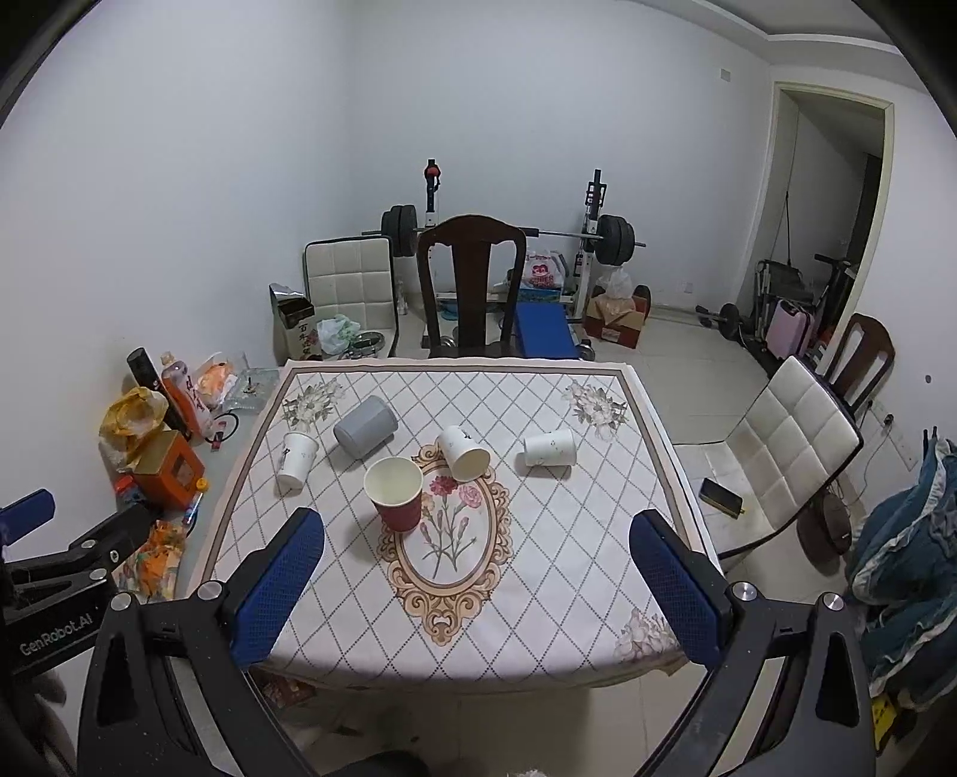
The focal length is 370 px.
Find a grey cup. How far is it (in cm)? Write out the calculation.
Position in the image: (365, 426)
Edge pixels: (341, 446), (389, 407)
Size in pixels = sqrt((389 - 341)**2 + (446 - 407)**2) = 62 px
Real size ~ 11.5 cm
Depth = focal length * real size / size in pixels = 370 * 11.5 / 62 = 68.6 cm
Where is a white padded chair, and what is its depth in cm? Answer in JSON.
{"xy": [784, 443], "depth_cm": 83.7}
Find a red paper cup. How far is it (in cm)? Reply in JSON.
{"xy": [396, 492], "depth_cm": 51.4}
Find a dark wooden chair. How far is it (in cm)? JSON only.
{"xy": [471, 281], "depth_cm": 138.4}
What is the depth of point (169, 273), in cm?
63.8
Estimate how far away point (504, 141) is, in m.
1.86
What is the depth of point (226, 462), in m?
0.66
